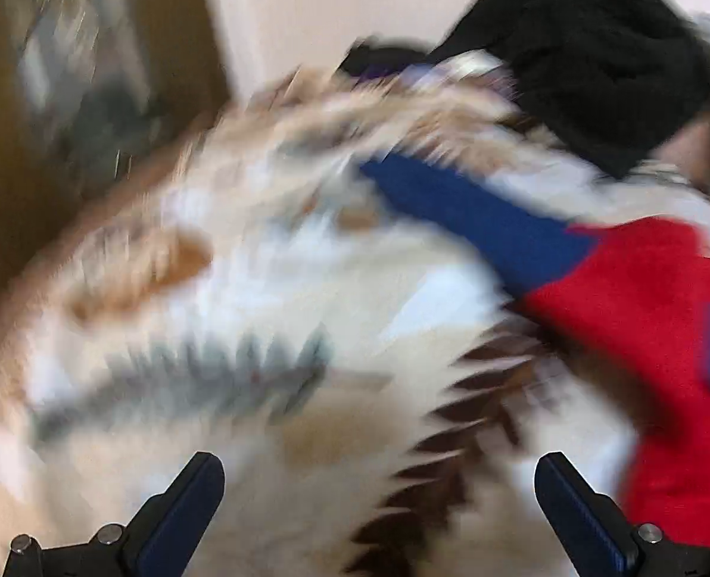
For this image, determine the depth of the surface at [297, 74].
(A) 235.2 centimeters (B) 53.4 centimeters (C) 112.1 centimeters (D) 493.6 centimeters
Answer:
(B) 53.4 centimeters
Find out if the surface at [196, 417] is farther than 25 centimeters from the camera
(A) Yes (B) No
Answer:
(B) No
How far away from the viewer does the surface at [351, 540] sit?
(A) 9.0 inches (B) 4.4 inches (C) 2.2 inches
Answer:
(B) 4.4 inches
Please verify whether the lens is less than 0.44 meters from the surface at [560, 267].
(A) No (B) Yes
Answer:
(B) Yes
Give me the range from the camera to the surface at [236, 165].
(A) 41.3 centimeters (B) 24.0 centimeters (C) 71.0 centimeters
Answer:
(A) 41.3 centimeters
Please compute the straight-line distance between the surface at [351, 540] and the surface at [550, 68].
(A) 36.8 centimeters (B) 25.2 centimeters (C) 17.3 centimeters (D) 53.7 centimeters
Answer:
(D) 53.7 centimeters
